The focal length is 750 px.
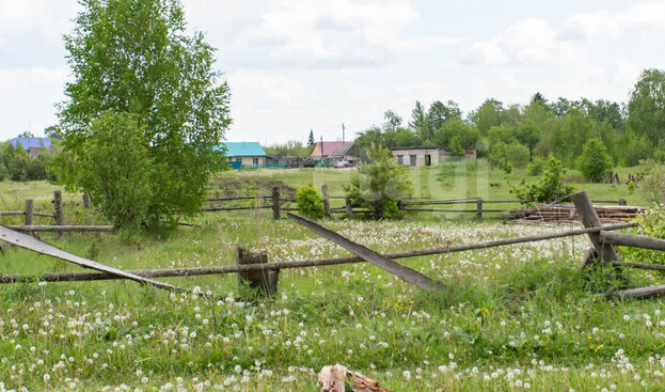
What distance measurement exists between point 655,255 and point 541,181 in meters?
29.1

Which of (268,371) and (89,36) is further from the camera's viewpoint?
(89,36)

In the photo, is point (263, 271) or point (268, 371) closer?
point (268, 371)

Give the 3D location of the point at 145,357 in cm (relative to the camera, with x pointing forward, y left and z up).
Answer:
(756, 183, -160)

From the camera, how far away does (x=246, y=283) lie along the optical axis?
930 cm

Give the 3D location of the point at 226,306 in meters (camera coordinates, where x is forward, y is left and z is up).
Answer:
(8.64, 1.19, -1.25)

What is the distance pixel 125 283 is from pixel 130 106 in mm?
19797

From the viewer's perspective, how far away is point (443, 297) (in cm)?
895

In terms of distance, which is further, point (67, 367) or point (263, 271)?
point (263, 271)

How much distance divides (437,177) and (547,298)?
51594 millimetres

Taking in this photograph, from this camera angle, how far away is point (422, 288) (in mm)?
9261

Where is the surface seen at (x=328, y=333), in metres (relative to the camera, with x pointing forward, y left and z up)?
(7.91, 0.04, -1.46)

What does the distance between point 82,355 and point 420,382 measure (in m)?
3.43

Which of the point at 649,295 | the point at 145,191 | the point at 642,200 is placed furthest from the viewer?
the point at 642,200

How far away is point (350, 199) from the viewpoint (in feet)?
120

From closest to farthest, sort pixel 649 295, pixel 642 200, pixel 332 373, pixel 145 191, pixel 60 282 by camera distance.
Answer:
1. pixel 332 373
2. pixel 649 295
3. pixel 60 282
4. pixel 145 191
5. pixel 642 200

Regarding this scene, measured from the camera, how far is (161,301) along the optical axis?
901 cm

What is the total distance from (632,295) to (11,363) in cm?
683

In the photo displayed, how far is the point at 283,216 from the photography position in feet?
120

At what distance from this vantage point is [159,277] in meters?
10.1

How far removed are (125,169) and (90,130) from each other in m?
2.63

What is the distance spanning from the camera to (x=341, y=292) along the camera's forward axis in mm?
9635

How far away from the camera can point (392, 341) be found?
7.55 metres
